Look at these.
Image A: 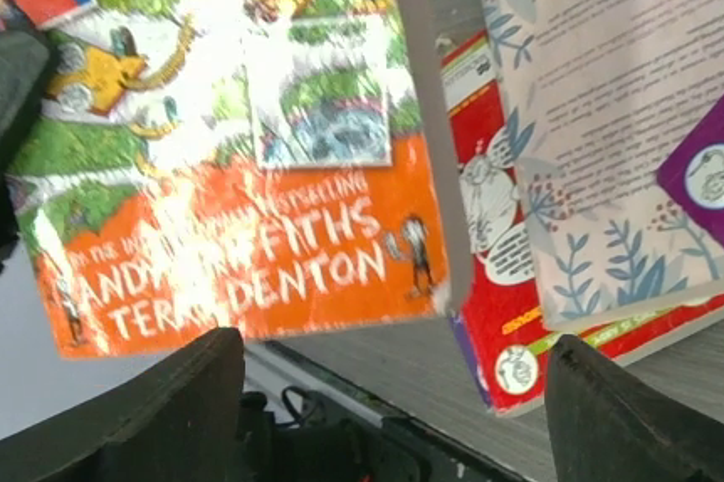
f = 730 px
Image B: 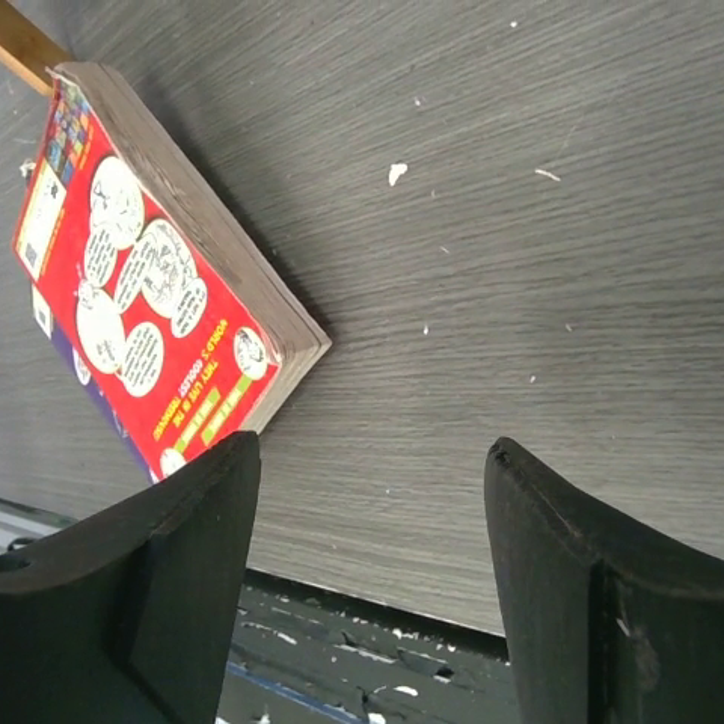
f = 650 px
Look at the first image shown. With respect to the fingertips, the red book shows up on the right side of the frame.
